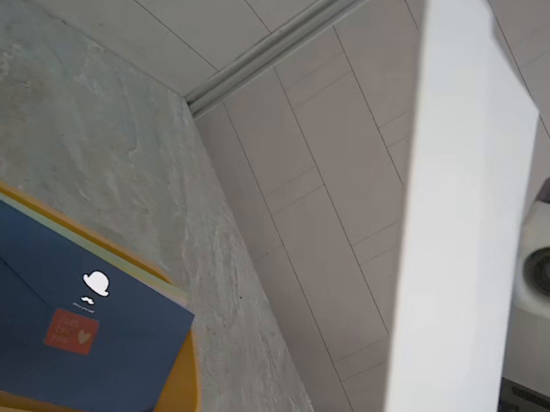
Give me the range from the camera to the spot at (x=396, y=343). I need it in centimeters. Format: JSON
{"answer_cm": 6.2}
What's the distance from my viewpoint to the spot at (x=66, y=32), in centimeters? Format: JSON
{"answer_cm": 65.6}
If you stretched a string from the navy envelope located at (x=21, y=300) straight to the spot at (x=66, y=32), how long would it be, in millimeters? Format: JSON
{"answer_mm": 413}
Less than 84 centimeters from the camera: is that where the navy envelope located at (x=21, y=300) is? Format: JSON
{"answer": true}
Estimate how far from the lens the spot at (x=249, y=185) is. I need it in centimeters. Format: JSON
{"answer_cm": 87.9}
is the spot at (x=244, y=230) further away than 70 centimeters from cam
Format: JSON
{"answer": true}
